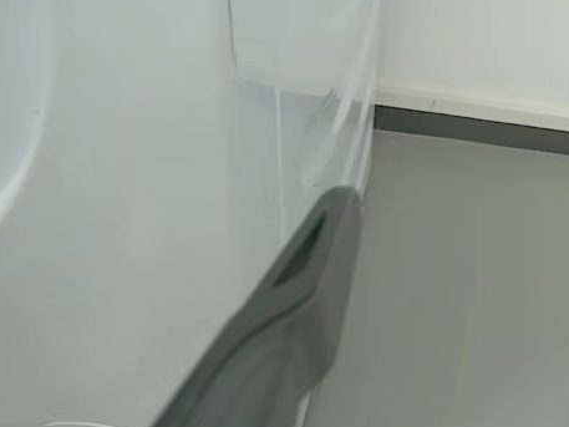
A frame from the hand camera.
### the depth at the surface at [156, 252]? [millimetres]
335 millimetres

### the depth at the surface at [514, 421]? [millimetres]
573 millimetres

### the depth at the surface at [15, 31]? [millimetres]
292 millimetres

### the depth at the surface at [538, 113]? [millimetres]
851 millimetres

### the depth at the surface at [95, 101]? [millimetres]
281 millimetres

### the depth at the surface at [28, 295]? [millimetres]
382 millimetres

